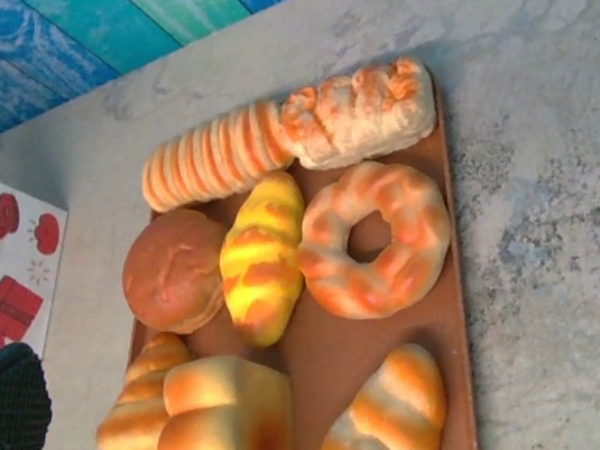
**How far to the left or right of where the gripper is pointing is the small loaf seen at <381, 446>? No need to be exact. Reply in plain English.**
My estimate is 0.02 meters right.

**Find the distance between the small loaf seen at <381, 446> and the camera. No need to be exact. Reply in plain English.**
Roughly 0.31 meters.

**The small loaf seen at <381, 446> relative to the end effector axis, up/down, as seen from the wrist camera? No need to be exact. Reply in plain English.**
Nudge it 0.20 meters down.

